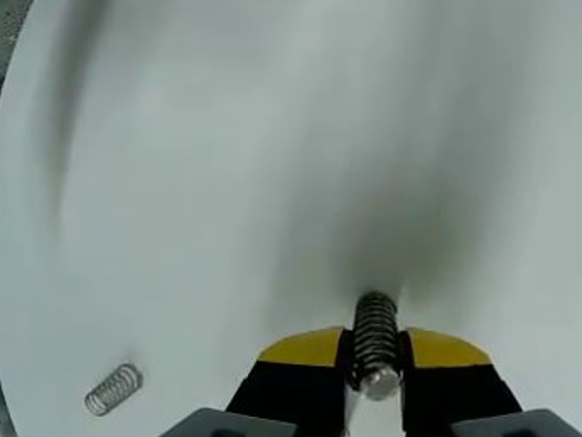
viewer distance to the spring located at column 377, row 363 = 9.1 cm
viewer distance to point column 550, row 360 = 12.6 cm
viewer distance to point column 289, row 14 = 14.0 cm
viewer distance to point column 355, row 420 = 14.8 cm
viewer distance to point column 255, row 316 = 15.3 cm
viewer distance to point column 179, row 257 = 15.8 cm
